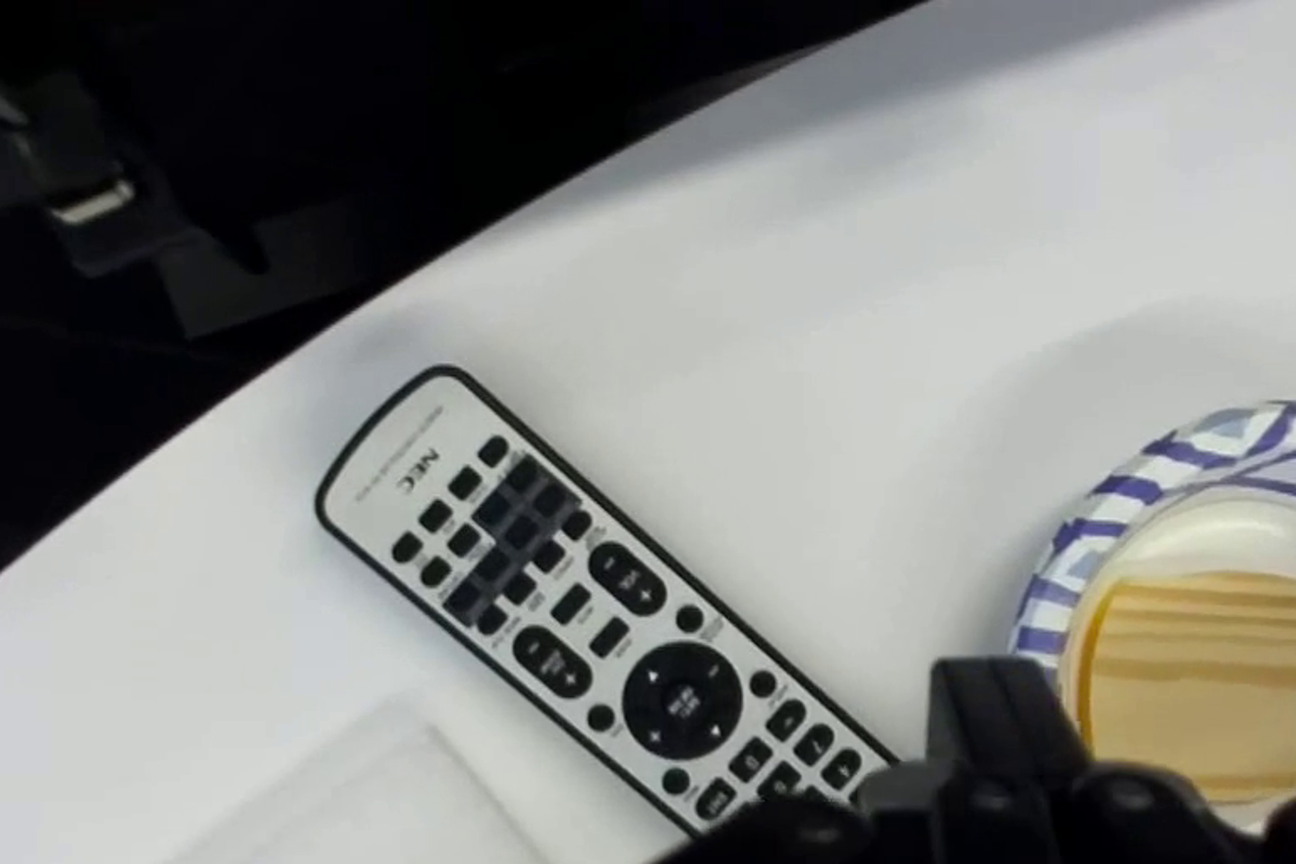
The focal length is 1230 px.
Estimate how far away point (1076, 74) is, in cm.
32.5
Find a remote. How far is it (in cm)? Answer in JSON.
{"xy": [454, 501], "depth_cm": 29.5}
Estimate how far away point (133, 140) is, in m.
0.218
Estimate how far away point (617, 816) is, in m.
0.331
